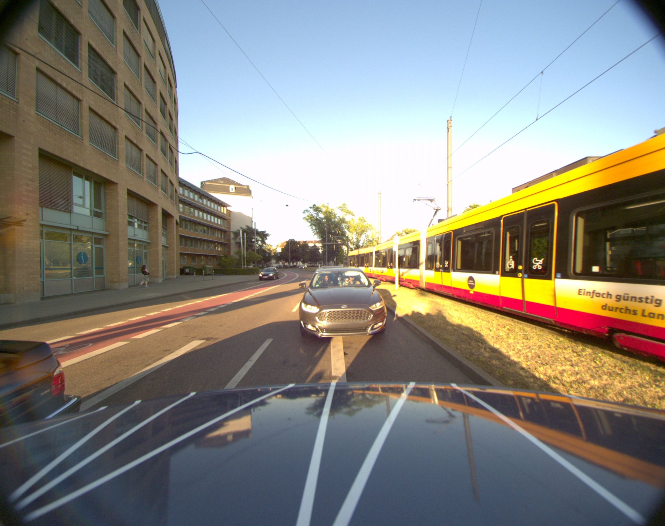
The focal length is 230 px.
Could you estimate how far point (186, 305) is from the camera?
422 inches

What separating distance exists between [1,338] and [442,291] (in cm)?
1360

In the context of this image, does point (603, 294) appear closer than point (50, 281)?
Yes

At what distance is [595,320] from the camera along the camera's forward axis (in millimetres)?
3843

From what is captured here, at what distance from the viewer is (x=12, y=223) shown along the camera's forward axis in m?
9.32

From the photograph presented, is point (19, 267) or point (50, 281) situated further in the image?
point (50, 281)

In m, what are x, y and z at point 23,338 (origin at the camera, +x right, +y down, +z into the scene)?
(-8.07, 1.90, 6.08)

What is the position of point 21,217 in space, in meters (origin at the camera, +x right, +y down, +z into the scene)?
(-12.92, -1.97, 9.66)

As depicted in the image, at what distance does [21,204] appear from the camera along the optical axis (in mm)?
9634

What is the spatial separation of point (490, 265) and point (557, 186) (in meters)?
2.42

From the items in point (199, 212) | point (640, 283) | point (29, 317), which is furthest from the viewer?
point (199, 212)

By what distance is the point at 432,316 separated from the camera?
6.78 metres

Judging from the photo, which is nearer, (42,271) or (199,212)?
(42,271)

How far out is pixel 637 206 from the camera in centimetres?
332

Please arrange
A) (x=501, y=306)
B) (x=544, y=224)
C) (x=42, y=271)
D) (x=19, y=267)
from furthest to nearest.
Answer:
(x=42, y=271) > (x=19, y=267) > (x=501, y=306) > (x=544, y=224)

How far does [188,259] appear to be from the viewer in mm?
42952

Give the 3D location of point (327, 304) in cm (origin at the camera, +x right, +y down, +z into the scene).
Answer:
(-13, 77, 457)

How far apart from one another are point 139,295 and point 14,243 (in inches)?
198

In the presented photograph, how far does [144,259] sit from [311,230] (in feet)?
166

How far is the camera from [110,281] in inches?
583

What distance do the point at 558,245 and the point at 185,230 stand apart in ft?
160

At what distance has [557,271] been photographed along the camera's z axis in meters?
4.48

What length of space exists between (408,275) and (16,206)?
707 inches
